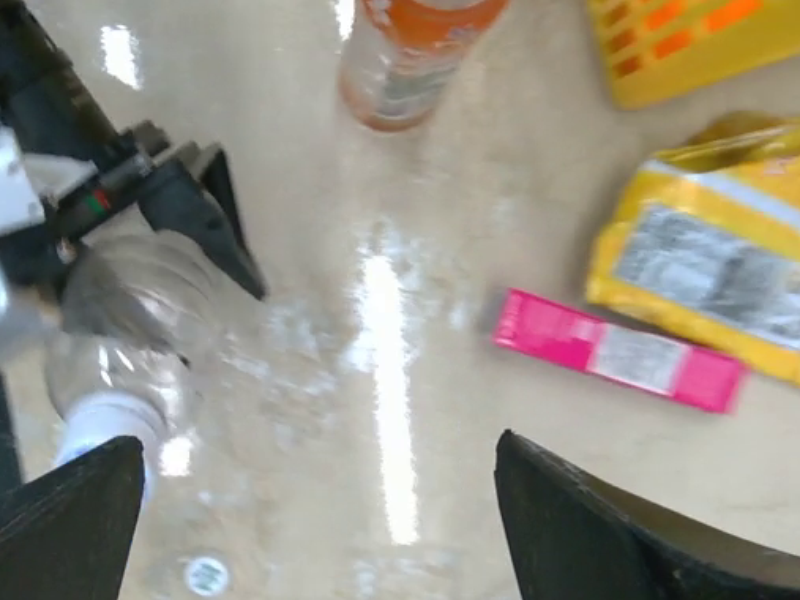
If someone crossed the yellow snack packet located at (x=704, y=253) over to the gripper's opposite side, would it move right or left as seen by the camera?
Answer: left
Passing an item from the spot of the yellow snack packet located at (x=704, y=253) to the spot of the bottle located at (x=415, y=30), which image direction does it move: left or right?
Answer: left
Comparing closeness to the camera, which of these claims is accurate: the bottle located at (x=415, y=30) is nearer or the yellow snack packet located at (x=704, y=253) is nearer?
Answer: the bottle is nearer
Placing cropped thumbnails of the pink packet located at (x=690, y=375) and the bottle located at (x=415, y=30) side by side in their original left-to-right order, which would be at the right end, the pink packet located at (x=690, y=375) or the bottle located at (x=415, y=30)?
Answer: the pink packet
If the image is read out row by row starting from the top, is the yellow snack packet located at (x=704, y=253) reached before the bottle located at (x=415, y=30)?
Answer: no
When rendering a z-buffer whose values increase with distance from the camera, which has the smaller value, the yellow snack packet located at (x=704, y=253) or the bottle located at (x=415, y=30)?
Answer: the bottle
